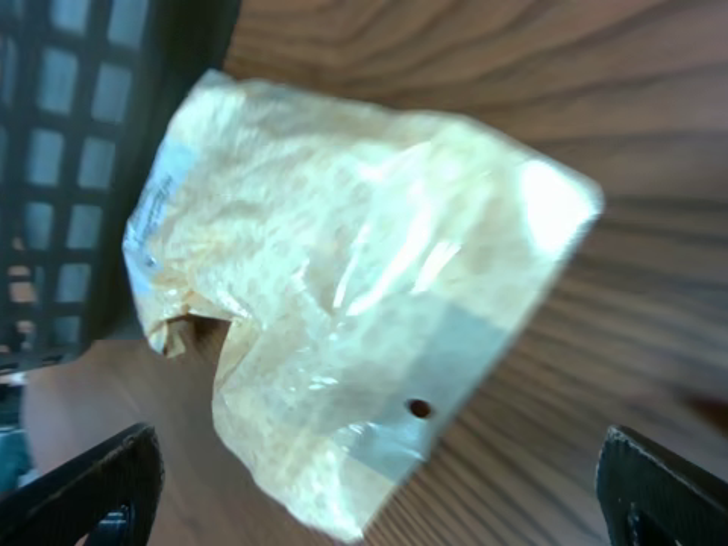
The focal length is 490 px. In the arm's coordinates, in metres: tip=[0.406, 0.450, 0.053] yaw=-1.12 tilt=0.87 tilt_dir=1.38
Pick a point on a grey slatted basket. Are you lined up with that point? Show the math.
Grey slatted basket: pixel (43, 82)
Spot straight below the gripper: (524, 403)
Gap right in the image: about -0.183 m
Gap up in the image: about 0.122 m
Image right, in the arm's axes = (cos(yaw), sin(yaw)) = (cos(-1.12), sin(-1.12)) = (0.436, -0.900)
Image up, in the arm's axes = (-sin(yaw), cos(yaw)) = (0.900, 0.436)
Move = gap right * image right + gap up * image up = -0.183 * (0.436, -0.900) + 0.122 * (0.900, 0.436) = (0.030, 0.218) m
Target = tip + move = (0.406, 0.450) + (0.030, 0.218) = (0.436, 0.668) m
Length of the move = sqrt(0.030^2 + 0.218^2) = 0.220 m
Lined up (within 0.02 m)? 0.220 >= 0.02, so no
